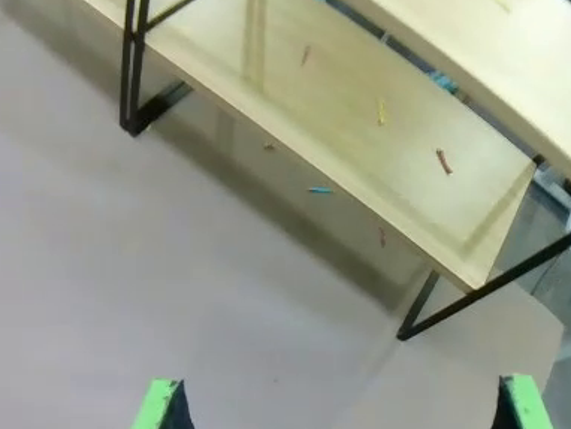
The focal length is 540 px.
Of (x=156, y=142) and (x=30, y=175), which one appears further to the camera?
(x=156, y=142)

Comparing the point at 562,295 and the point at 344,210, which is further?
the point at 562,295

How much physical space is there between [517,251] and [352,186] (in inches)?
50.44

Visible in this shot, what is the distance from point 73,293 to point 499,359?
0.507 meters

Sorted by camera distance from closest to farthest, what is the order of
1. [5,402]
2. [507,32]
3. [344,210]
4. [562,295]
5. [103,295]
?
[507,32] → [5,402] → [103,295] → [344,210] → [562,295]

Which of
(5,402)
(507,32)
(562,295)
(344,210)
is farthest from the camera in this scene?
(562,295)

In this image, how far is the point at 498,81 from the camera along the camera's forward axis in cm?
32.5

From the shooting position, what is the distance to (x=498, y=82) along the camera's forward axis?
0.325m

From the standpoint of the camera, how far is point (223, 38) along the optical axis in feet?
1.708

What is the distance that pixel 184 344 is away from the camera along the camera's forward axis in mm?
539

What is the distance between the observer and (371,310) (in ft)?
1.993

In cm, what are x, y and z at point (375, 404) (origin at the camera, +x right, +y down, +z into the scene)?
(9.7, 20.7, 55.9)

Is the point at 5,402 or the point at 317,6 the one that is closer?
the point at 5,402

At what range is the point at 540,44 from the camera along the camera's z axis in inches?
14.30

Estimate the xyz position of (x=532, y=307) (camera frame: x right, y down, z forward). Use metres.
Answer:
(0.333, 0.124, 0.669)

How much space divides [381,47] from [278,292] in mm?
295

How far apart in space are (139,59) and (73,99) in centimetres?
17.0

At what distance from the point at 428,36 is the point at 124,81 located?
342 millimetres

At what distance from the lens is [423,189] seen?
49.9 centimetres

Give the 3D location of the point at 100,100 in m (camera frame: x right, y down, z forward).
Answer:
(-0.230, -0.142, 0.638)

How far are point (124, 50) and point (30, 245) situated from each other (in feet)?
0.747

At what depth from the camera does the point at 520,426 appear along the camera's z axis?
0.103 meters

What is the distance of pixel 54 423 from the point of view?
46.9 cm
